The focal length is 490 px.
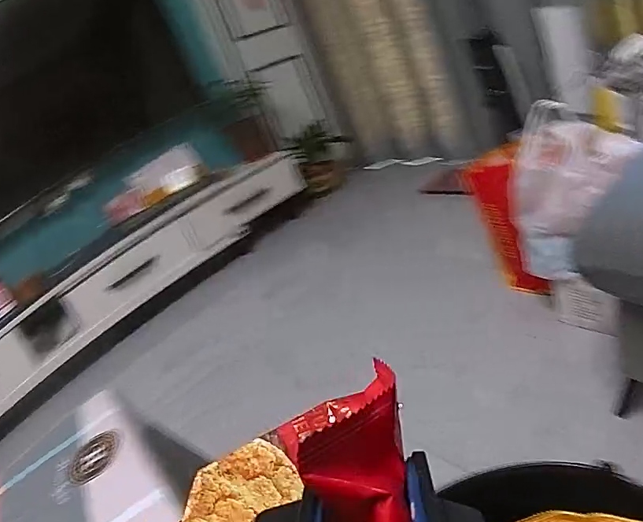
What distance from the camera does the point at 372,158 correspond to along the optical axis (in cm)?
276.2

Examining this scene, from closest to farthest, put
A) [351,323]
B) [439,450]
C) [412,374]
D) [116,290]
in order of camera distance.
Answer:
[439,450] → [412,374] → [351,323] → [116,290]

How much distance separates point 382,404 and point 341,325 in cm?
124.9

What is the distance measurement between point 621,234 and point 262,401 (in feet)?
3.053

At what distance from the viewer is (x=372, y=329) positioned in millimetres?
1284

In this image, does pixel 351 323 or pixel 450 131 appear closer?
pixel 351 323

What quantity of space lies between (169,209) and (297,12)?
1371 mm

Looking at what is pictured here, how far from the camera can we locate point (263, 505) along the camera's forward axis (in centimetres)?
11.1

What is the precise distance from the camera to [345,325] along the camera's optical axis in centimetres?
135.6

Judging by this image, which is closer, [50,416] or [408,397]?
[408,397]

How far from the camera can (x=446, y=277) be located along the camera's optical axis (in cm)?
138.4

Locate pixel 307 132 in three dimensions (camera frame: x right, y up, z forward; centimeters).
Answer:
(-8.6, 70.1, 258.5)

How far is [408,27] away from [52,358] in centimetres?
213.0

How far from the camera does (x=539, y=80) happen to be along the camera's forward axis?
167.6cm

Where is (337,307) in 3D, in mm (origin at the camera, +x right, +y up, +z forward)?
(48, -140, 1470)

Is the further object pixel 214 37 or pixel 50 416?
pixel 214 37

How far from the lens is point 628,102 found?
0.945m

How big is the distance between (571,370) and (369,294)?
0.706 meters

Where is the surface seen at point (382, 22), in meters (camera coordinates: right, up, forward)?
(0.267, 1.207, 2.213)

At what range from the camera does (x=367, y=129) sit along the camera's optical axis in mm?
2688

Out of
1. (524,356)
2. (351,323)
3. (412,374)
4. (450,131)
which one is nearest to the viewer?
(524,356)

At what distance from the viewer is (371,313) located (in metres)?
1.364

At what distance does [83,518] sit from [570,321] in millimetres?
995
